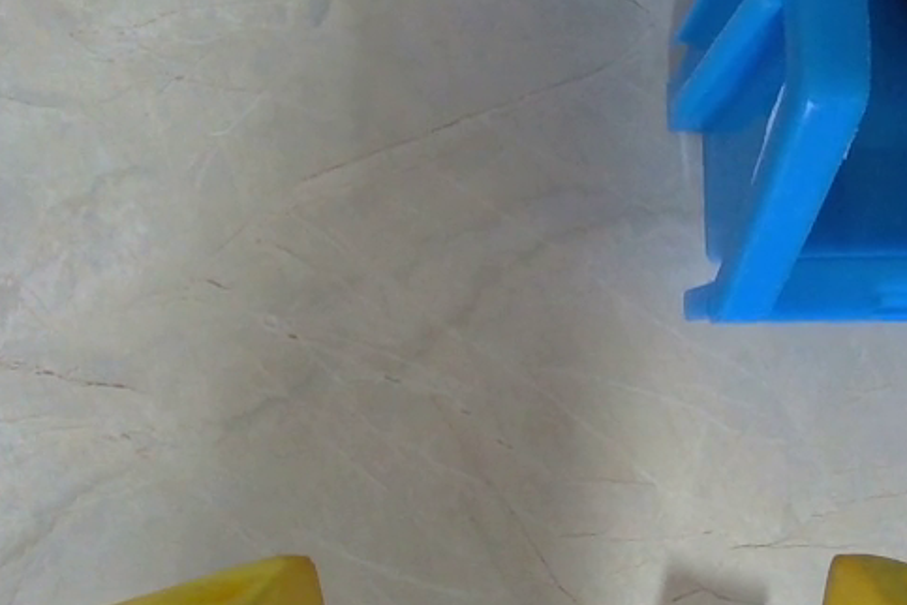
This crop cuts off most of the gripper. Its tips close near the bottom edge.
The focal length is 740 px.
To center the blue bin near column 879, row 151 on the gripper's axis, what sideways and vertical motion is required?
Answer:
10.0 centimetres right and 1.8 centimetres up
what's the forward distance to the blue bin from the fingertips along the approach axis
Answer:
16.5 centimetres
